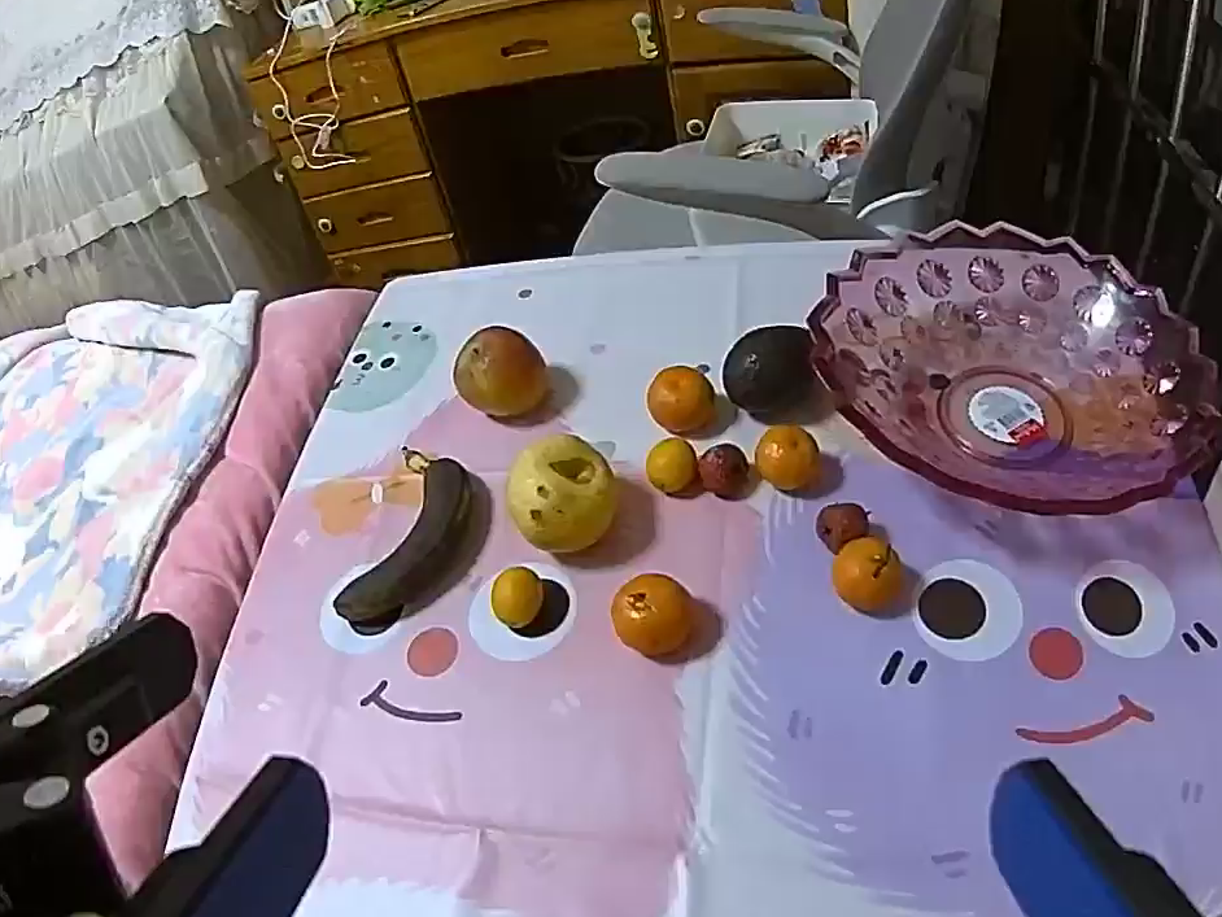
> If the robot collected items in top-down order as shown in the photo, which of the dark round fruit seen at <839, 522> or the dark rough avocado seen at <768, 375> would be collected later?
the dark round fruit
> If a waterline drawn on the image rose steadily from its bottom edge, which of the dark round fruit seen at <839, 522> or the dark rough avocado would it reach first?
the dark round fruit
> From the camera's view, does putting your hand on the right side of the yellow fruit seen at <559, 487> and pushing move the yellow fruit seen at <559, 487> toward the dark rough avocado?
no
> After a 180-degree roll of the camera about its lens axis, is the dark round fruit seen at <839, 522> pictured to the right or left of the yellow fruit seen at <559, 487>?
left
